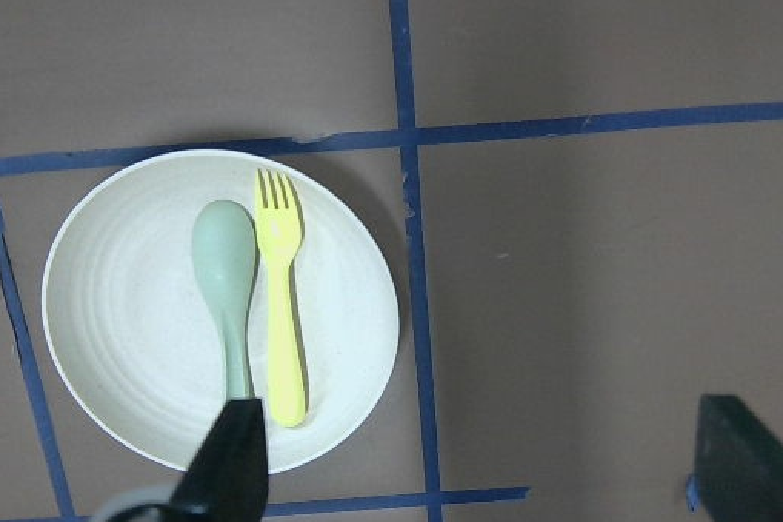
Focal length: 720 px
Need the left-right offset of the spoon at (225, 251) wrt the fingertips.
left 13.1cm

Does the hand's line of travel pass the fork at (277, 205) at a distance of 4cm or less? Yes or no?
no

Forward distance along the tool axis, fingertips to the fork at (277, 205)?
24.8cm

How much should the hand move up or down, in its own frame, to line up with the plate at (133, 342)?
down 7.9cm

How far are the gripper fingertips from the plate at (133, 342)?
33.5cm

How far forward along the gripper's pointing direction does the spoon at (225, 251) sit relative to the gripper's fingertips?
24.3cm

